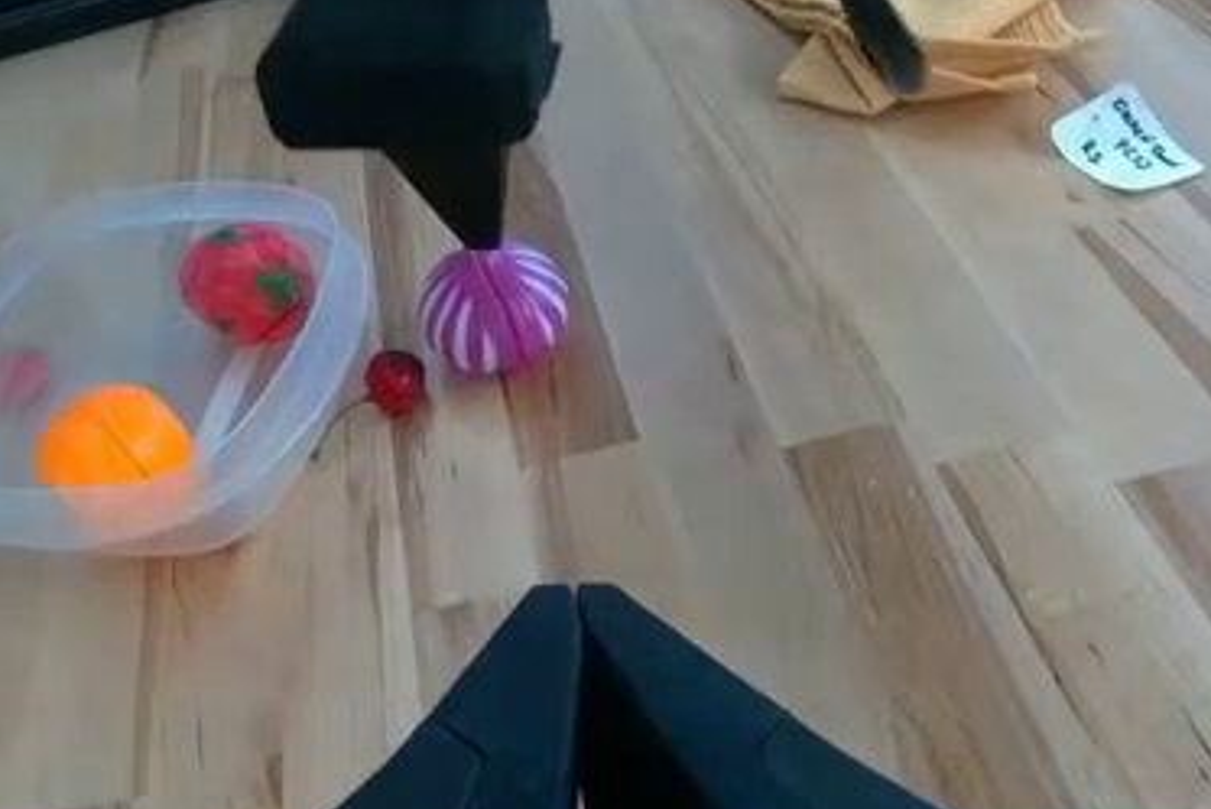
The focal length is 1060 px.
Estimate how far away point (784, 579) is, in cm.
32.6
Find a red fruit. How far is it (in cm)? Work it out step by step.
Pixel: (245, 281)
Edges: (222, 333), (274, 228)
Span in the image = √((274 − 222)² + (333 − 228)²) = 117 px
True span ≈ 5.0 cm
Depth = focal length × true span / span in the image = 1060 × 5.0 / 117 = 45.3 cm
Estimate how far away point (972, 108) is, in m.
0.459
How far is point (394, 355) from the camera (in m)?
0.405
